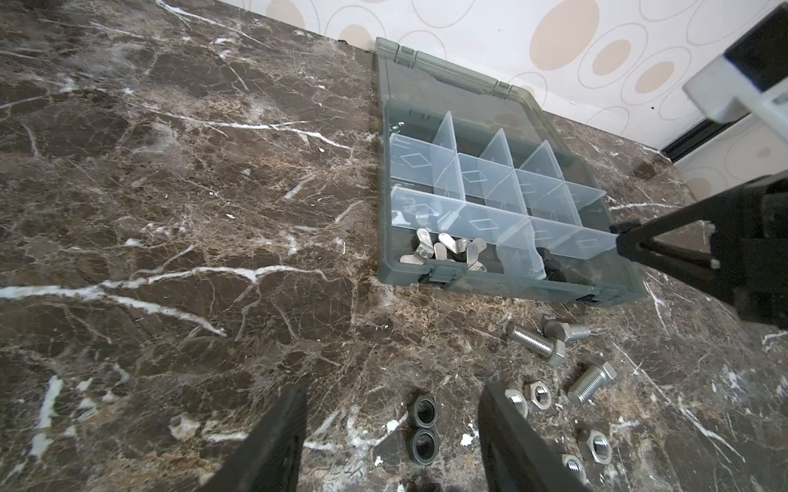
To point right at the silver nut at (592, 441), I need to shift 178 millimetres right and 167 millimetres down.
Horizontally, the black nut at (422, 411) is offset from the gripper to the right.
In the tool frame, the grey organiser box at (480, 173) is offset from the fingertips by 103 millimetres right, 13 millimetres up and 256 millimetres forward.
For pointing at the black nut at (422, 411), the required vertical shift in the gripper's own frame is down.
